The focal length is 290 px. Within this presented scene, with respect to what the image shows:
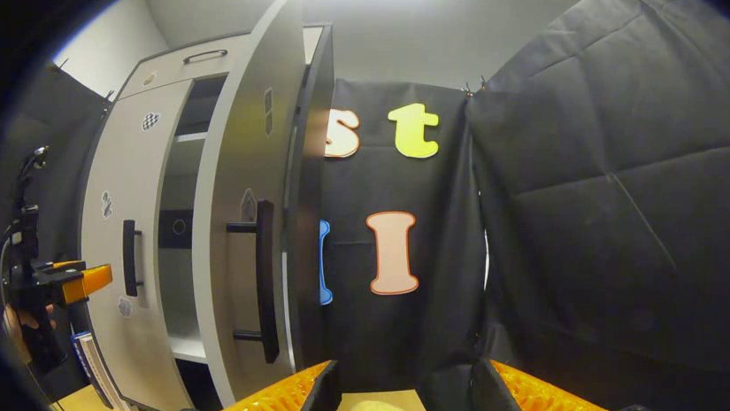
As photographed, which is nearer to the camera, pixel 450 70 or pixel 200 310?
pixel 200 310

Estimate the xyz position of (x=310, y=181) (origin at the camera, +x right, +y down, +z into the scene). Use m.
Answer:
(-0.101, -0.052, 0.514)

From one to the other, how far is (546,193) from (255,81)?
2.048 ft

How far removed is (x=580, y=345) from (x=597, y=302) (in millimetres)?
125

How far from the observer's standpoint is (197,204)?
0.162 meters

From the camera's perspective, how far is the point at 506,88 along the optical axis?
78.4cm

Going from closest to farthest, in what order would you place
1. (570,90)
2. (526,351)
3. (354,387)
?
(570,90)
(526,351)
(354,387)

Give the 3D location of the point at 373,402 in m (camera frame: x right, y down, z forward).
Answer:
(0.001, 0.502, 0.502)

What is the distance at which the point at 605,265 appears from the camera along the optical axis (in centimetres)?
36.2

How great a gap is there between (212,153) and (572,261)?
61.9cm

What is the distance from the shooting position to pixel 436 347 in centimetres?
83.6

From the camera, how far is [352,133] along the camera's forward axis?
101.7 centimetres

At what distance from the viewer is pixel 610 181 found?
364 mm

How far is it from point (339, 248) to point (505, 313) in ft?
1.947

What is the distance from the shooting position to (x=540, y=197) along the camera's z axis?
58.6 cm

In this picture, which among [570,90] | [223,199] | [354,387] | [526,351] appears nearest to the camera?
[223,199]

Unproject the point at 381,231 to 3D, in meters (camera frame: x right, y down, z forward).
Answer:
(0.055, 0.097, 0.929)

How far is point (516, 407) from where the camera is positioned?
70 millimetres

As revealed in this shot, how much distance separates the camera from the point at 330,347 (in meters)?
0.808

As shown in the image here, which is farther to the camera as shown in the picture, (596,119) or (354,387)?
(354,387)

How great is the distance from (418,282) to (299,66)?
2.611ft

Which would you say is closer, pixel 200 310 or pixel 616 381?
pixel 200 310

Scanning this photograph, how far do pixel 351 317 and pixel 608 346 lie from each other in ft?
2.408
